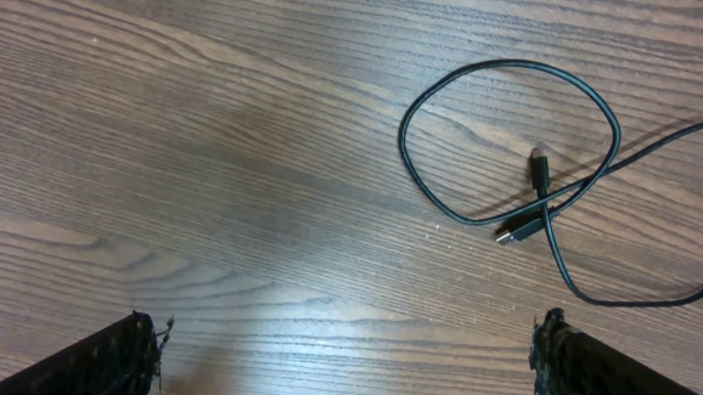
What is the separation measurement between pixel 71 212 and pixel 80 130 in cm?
6.2

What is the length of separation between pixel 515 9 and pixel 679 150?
16.9 cm

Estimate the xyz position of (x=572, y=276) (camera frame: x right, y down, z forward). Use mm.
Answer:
(181, 65, 321)

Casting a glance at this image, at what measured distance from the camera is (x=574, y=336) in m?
0.084

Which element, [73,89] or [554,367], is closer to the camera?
[554,367]

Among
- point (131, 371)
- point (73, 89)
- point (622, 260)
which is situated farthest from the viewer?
point (622, 260)

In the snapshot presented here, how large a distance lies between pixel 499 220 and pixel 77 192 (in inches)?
12.44

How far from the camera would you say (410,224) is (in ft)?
0.994

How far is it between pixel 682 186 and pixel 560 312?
0.449ft

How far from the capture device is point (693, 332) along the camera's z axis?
338 mm

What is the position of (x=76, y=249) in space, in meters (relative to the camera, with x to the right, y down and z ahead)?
(-0.209, 0.040, 0.297)

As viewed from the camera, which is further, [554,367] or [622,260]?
[622,260]

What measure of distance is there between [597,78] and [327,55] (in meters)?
0.194

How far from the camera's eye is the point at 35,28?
258 millimetres

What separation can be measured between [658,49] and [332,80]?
23.3 centimetres

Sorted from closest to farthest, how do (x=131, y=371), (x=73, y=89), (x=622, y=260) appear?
1. (x=131, y=371)
2. (x=73, y=89)
3. (x=622, y=260)

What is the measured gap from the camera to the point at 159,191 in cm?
28.9

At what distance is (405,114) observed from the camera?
0.281 metres

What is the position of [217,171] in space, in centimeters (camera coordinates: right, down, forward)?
(-9.8, -1.9, 28.7)

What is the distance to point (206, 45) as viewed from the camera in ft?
0.870

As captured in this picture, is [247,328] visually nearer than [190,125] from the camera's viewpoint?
No

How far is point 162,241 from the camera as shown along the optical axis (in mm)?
298

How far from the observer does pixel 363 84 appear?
0.905 ft
